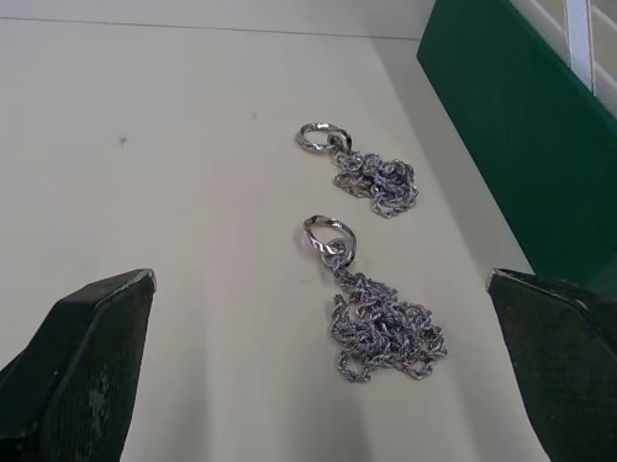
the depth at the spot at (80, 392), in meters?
0.062 meters
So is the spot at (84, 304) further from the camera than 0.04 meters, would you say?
yes
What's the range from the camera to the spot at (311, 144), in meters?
0.203 meters
